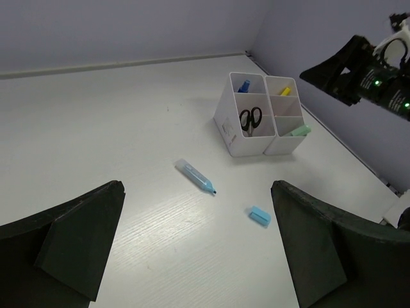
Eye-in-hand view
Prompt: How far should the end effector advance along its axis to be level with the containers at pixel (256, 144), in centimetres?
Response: To be level with the containers at pixel (256, 144), the gripper must still advance 30.5 centimetres.

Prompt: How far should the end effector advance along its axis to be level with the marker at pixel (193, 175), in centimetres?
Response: To be level with the marker at pixel (193, 175), the gripper must still advance 21.2 centimetres.

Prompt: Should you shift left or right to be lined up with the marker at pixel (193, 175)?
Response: The marker at pixel (193, 175) lies to the gripper's left.

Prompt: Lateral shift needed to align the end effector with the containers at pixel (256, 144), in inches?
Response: The TCP must translate sideways to align with the containers at pixel (256, 144), by 4.8 inches to the right.

